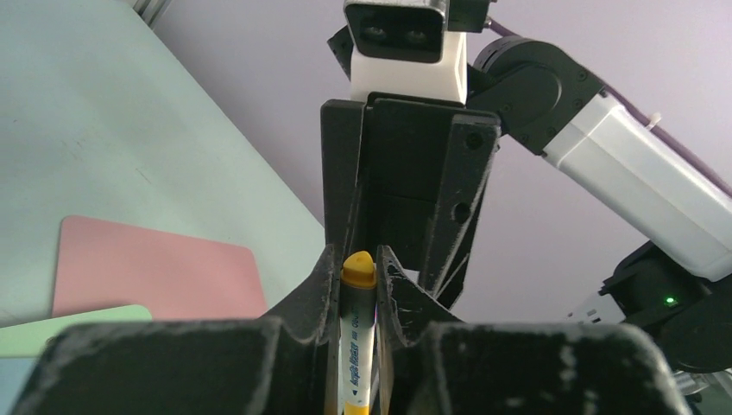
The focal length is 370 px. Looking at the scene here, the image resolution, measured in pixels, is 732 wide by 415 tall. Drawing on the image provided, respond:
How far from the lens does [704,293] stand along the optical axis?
0.968 ft

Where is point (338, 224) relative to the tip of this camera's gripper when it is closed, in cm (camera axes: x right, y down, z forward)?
(-1.2, -1.0, 3.0)

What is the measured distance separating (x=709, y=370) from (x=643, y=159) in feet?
0.634

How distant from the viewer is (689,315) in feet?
0.944

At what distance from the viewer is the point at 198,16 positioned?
66.6 centimetres

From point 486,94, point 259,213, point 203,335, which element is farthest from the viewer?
point 259,213

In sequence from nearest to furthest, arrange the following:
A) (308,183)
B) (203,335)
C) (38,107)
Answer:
1. (203,335)
2. (38,107)
3. (308,183)

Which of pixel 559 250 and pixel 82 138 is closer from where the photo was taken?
pixel 82 138

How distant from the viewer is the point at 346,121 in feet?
0.573

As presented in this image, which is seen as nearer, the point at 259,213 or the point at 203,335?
the point at 203,335

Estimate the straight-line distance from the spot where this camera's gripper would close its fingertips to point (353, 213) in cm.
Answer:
3.4

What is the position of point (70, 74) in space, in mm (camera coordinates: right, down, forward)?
(-369, -166, 456)

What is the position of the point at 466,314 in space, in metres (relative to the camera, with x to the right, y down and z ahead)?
(0.197, 0.210, 0.738)

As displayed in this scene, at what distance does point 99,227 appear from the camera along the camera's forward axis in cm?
37.2

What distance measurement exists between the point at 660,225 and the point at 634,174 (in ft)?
0.167

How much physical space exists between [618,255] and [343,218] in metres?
0.636

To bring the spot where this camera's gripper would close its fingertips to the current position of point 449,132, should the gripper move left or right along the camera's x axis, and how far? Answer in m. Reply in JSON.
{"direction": "right", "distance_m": 0.041}

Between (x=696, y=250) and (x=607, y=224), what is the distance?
37.8 centimetres

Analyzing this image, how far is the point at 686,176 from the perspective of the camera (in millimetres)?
256

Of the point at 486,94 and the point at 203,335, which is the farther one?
the point at 486,94

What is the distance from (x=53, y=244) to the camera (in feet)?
1.091

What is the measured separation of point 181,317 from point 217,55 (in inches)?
19.93

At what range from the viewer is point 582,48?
56.0 centimetres

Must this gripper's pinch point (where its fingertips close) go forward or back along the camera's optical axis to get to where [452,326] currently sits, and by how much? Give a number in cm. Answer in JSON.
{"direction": "back", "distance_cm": 11.6}

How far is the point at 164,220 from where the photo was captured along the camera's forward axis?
43.7 centimetres

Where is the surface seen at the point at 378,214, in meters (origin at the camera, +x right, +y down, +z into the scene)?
(0.006, 0.003, 0.209)

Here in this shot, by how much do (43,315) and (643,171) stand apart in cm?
47.0
